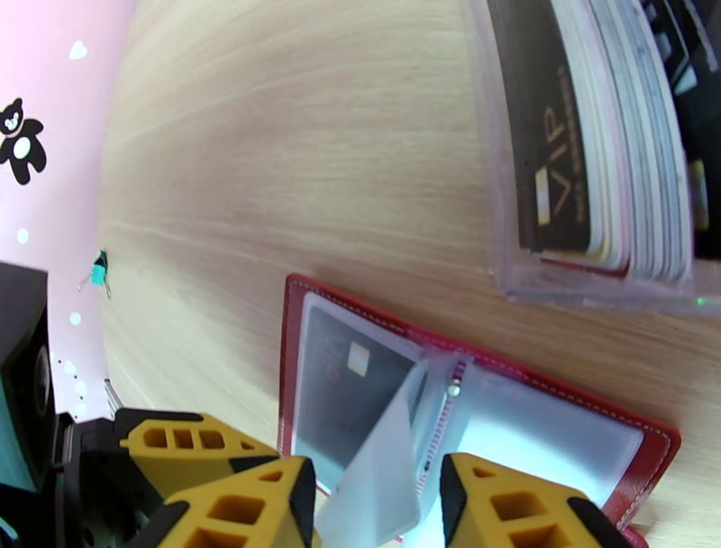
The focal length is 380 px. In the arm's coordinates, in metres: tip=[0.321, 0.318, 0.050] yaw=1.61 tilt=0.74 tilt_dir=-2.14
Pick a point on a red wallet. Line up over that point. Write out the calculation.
Red wallet: pixel (397, 369)
Where the gripper would land: (417, 444)
Offset right in the picture ≈ -0.017 m
Offset up in the picture ≈ 0.017 m
Picture right, in the arm's axes = (cos(yaw), sin(yaw)) = (cos(1.61), sin(1.61)) = (-0.039, 0.999)
Picture up, in the arm's axes = (-sin(yaw), cos(yaw)) = (-0.999, -0.039)
Move = offset right * picture right + offset up * picture up = -0.017 * (-0.039, 0.999) + 0.017 * (-0.999, -0.039) = (-0.016, -0.018) m
Target = tip + move = (0.321, 0.318) + (-0.016, -0.018) = (0.305, 0.300) m
Distance to move = sqrt((-0.016)^2 + (-0.018)^2) = 0.024 m
Lined up to begin with (within 0.02 m)? 0.024 >= 0.02, so no
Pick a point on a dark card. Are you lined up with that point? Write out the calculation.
Dark card: pixel (549, 159)
Where the gripper would land: (417, 444)
Offset right in the picture ≈ 0.038 m
Offset up in the picture ≈ 0.073 m
Picture right, in the arm's axes = (cos(yaw), sin(yaw)) = (cos(1.61), sin(1.61)) = (-0.039, 0.999)
Picture up, in the arm's axes = (-sin(yaw), cos(yaw)) = (-0.999, -0.039)
Move = offset right * picture right + offset up * picture up = 0.038 * (-0.039, 0.999) + 0.073 * (-0.999, -0.039) = (-0.074, 0.035) m
Target = tip + move = (0.321, 0.318) + (-0.074, 0.035) = (0.247, 0.353) m
Distance to move = sqrt((-0.074)^2 + 0.035^2) = 0.082 m
Lined up (within 0.02 m)? 0.082 >= 0.02, so no
